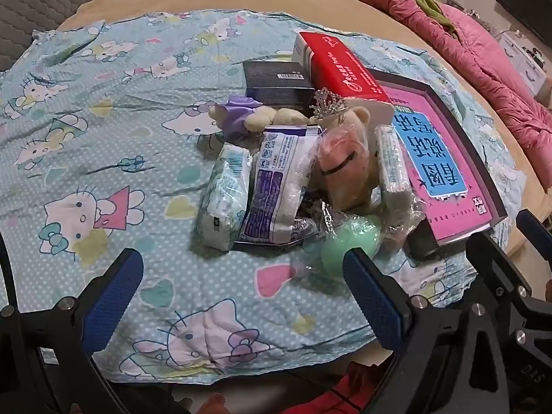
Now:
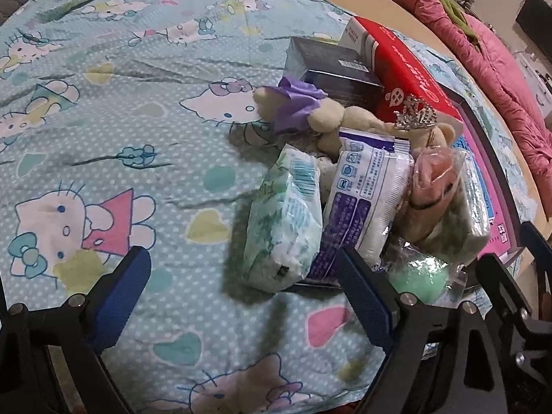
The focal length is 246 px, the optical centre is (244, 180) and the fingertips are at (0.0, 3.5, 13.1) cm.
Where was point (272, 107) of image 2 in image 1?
[220, 119]
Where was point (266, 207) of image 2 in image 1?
[210, 185]
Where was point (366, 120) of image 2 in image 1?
[289, 117]
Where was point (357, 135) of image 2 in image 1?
[278, 128]
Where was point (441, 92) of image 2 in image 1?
[371, 82]
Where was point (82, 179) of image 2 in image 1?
[93, 183]
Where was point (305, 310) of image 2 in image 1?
[253, 265]
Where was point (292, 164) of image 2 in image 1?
[227, 155]
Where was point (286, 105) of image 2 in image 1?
[228, 116]
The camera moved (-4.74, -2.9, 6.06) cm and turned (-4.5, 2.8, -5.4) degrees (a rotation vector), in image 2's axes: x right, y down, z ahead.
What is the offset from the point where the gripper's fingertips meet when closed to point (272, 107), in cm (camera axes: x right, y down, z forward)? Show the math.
Match in image 1: (220, 119)
Lens distortion: small
Corrected for the turn = (220, 119) rotated by (4.5, -2.8, 5.4) degrees = (214, 95)
Parallax in x = 214 − 272 = -58 px
Pixels from centre = 214 − 244 = -30 px
Depth = (focal length × move right − pixels from centre × move ahead) ÷ parallax = (246 × (-4.74) − (-30) × 6.06) ÷ (-58) = (-1166.04 − (-181.8)) ÷ (-58) = -984.24 ÷ (-58) = 17.0 cm
Right of the camera ≈ 2.0 cm
Down from the camera ≈ -5.2 cm
Offset = (right, down, depth) − fingertips = (2.0, -5.2, 17.0) − (0.0, 3.5, 13.1) = (2.0, -8.7, 3.9) cm
Between the fingers? no
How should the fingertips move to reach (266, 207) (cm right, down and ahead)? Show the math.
Match in image 1: (210, 185)
Lens distortion: small
Corrected for the turn = (210, 185) rotated by (4.5, -2.8, 5.4) degrees = (198, 162)
Parallax in x = 198 − 266 = -68 px
Pixels from centre = 198 − 244 = -46 px
Depth = (focal length × move right − pixels from centre × move ahead) ÷ parallax = (246 × (-4.74) − (-46) × 6.06) ÷ (-68) = (-1166.04 − (-278.76)) ÷ (-68) = -887.28 ÷ (-68) = 13.0 cm
Right of the camera = (x − centre x) × depth ÷ focal length = (266 − 244) × 13.0 ÷ 246 = 1.2 cm
Down from the camera = (y − centre y) × depth ÷ focal length = (207 − 180) × 13.0 ÷ 246 = 1.4 cm
Offset = (right, down, depth) − fingertips = (1.2, 1.4, 13.0) − (0.0, 3.5, 13.1) = (1.2, -2.1, -0.1) cm
Between the fingers? no
